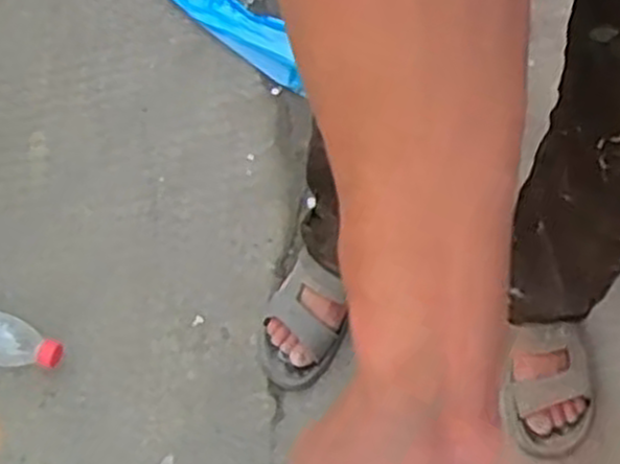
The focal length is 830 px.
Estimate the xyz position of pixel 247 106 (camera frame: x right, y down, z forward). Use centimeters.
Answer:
(-9.6, -19.2, 126.3)

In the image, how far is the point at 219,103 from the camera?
1266mm

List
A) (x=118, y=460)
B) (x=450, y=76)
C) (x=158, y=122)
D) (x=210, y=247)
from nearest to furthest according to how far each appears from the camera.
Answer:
(x=450, y=76) < (x=118, y=460) < (x=210, y=247) < (x=158, y=122)

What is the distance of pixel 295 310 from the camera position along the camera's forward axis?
1.048 metres

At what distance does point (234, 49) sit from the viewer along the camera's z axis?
4.287 feet

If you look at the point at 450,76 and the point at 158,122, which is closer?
the point at 450,76

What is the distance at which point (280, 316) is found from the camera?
1053 mm

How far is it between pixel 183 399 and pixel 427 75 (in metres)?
0.819

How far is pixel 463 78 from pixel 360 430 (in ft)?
0.472

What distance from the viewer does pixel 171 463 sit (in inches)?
39.95

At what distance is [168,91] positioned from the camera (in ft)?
4.230

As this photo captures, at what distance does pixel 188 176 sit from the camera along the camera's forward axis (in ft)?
3.876

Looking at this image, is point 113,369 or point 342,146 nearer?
point 342,146

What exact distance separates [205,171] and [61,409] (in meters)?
0.365

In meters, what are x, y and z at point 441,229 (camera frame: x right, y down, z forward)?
(0.050, -0.001, 0.315)

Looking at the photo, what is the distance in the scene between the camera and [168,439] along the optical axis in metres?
1.027

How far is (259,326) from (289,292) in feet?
0.205

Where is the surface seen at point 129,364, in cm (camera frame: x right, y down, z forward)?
(-22.6, 16.4, 106.8)

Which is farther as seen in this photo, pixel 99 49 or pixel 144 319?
pixel 99 49

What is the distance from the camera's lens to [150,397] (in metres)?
1.050

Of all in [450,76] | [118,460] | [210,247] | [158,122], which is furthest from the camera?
[158,122]

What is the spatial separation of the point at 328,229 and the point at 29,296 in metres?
0.404

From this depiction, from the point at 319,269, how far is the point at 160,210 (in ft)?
0.816
